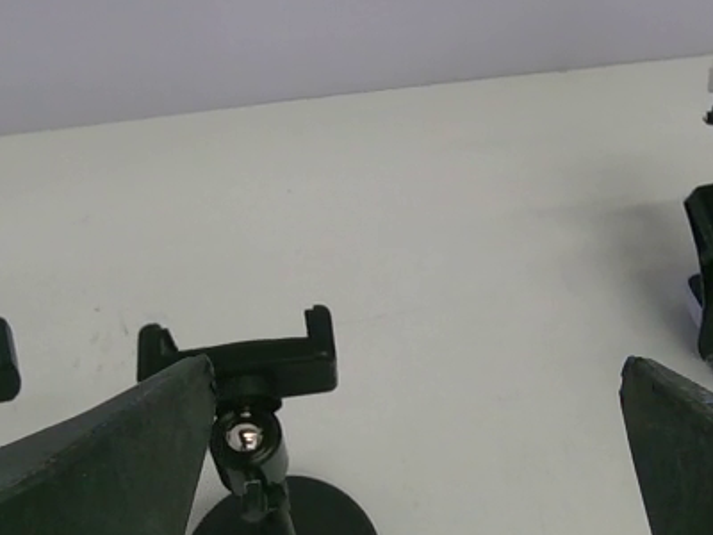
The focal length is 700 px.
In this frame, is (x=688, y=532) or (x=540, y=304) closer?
(x=688, y=532)

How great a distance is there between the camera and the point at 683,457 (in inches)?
4.23

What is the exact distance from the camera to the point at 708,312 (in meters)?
0.46

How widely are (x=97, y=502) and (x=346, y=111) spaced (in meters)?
0.58

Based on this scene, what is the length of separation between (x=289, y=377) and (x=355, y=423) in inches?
7.79

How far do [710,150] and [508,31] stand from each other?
0.22 metres

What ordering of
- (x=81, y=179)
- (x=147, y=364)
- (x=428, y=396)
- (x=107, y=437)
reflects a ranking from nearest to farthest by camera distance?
(x=107, y=437) < (x=147, y=364) < (x=428, y=396) < (x=81, y=179)

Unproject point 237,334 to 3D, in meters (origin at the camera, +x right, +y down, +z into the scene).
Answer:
(-0.082, 0.047, 0.499)

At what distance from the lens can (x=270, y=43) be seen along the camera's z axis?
2.042ft

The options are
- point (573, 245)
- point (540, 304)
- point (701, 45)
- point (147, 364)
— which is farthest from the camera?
point (701, 45)

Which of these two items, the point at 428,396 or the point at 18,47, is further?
the point at 18,47

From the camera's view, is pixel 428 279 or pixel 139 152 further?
pixel 139 152

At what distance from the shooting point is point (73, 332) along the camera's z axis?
500 mm

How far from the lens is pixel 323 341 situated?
26.7 centimetres

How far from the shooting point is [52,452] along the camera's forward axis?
0.10m

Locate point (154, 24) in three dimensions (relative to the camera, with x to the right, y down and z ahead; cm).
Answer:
(-16.1, -19.5, 58.6)

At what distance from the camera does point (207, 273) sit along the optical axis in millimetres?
534

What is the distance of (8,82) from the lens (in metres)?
0.60

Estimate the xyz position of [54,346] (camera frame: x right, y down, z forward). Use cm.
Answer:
(-20.4, 5.4, 49.2)

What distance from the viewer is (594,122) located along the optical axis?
0.65 metres

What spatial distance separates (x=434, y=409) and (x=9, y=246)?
341mm

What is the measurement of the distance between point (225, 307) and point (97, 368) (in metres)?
0.09

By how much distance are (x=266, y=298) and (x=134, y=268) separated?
4.04 inches
